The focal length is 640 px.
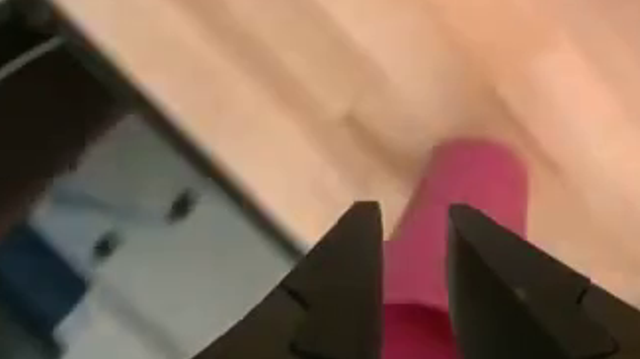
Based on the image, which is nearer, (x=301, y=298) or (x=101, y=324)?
(x=301, y=298)

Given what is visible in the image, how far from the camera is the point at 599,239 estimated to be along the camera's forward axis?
356mm

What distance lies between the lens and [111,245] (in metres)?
1.703

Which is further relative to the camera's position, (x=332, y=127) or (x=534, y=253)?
(x=332, y=127)

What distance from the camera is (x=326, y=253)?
0.084 meters

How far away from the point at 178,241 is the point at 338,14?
1336 millimetres

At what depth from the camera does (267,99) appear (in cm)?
38.3

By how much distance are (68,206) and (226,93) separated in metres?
1.405

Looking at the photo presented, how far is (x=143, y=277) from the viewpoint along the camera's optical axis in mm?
1727

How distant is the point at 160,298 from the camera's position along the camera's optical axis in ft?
5.759

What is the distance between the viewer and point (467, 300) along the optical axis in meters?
0.094

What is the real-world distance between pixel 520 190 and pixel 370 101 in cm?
9.5

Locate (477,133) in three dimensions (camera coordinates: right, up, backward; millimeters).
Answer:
(86, 25, -343)

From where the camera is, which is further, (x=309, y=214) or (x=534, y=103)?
(x=309, y=214)

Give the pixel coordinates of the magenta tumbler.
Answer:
[459,194]

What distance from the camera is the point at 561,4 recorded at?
285 mm

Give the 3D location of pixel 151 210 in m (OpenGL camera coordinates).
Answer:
(-0.397, -0.069, -1.571)

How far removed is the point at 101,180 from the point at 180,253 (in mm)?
257
